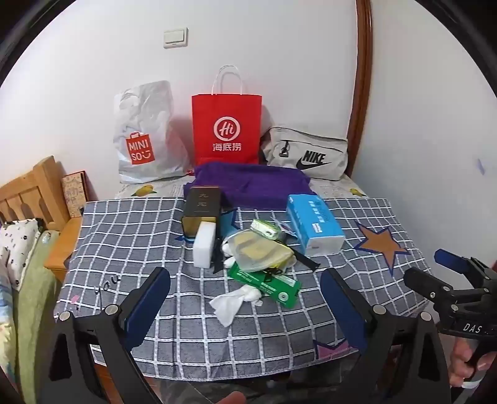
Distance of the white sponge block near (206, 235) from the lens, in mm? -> 340mm.
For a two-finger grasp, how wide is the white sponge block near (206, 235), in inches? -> 1.3in.
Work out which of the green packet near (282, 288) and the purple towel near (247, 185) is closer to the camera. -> The green packet.
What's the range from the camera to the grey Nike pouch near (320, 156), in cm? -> 64.0cm.
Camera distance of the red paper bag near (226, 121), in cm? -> 56.6cm.
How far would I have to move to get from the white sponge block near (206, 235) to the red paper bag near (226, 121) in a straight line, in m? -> 0.410m.
